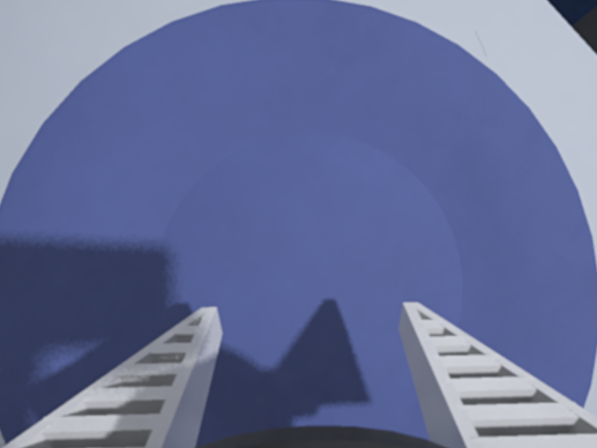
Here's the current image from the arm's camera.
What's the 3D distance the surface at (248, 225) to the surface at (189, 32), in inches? ~3 inches
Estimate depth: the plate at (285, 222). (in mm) ~157 millimeters
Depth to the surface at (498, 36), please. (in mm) ~181 millimeters
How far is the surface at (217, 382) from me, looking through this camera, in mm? ~146 millimeters
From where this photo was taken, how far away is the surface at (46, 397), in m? ~0.13 meters
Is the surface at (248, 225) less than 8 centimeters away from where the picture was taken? no
